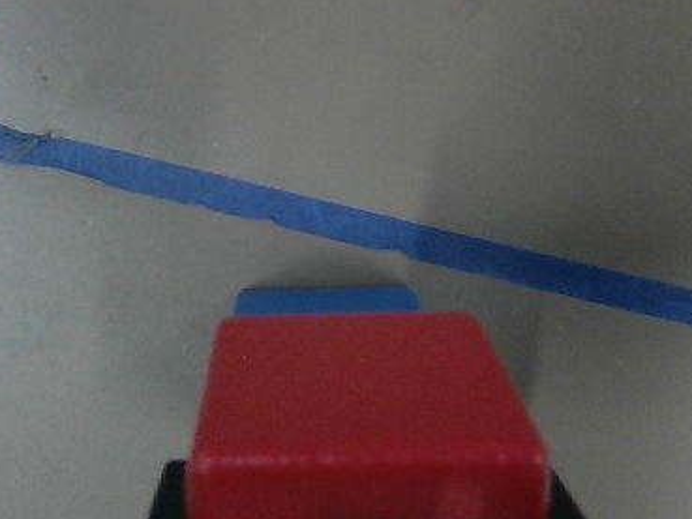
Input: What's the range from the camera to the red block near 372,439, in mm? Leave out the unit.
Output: 132
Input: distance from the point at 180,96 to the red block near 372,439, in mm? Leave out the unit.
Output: 123
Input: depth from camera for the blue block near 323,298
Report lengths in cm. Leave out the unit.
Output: 23.4
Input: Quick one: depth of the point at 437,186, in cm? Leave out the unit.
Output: 23.3
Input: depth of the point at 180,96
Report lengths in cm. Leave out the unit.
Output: 22.3
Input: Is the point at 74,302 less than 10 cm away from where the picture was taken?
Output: Nope
